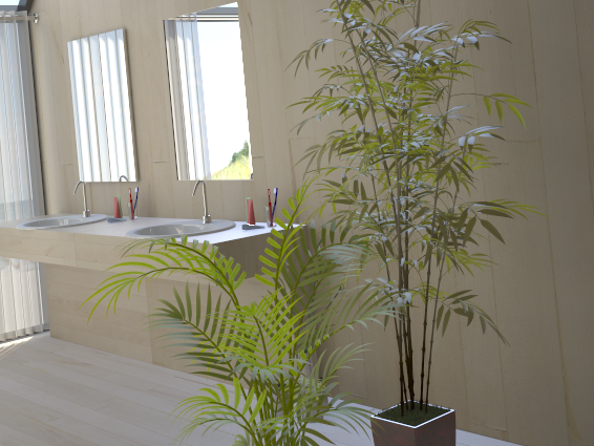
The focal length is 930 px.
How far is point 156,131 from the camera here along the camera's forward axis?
5078 millimetres

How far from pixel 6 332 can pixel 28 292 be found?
28 cm

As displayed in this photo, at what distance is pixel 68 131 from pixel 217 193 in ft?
5.16

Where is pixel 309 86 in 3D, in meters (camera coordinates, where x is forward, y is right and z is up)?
(4.11, 0.05, 0.61)

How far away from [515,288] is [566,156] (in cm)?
54

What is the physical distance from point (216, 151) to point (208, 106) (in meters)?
0.23

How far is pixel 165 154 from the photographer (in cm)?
505

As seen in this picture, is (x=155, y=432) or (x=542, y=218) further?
(x=155, y=432)

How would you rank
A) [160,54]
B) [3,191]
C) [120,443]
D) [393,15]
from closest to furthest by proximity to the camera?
[393,15], [120,443], [160,54], [3,191]

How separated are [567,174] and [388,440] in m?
1.07

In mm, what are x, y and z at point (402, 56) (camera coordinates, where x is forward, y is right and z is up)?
(3001, 346, 545)

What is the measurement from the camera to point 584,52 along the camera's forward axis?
121 inches

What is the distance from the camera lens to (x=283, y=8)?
415 cm

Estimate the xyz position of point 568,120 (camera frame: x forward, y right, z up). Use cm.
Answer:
(316, 93, 35)

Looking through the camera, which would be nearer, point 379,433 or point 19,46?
point 379,433

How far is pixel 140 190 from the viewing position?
5289 millimetres

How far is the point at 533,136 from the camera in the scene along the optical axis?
3.27 meters

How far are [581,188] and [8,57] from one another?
3986 mm

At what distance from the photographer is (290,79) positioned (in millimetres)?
4195

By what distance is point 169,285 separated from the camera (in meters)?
4.94

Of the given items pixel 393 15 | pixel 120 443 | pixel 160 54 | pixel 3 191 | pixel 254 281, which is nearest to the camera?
pixel 393 15

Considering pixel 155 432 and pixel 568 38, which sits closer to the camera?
pixel 568 38

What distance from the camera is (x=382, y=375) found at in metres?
4.03
